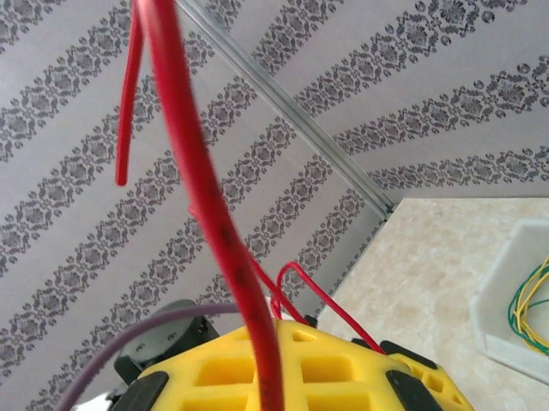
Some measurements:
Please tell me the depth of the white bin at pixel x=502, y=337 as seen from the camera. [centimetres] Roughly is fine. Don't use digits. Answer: forty-two centimetres
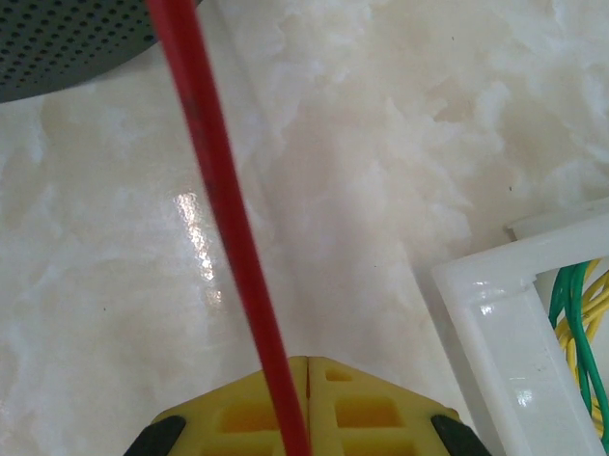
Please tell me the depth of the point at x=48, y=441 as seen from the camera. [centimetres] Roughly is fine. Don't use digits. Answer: thirteen centimetres
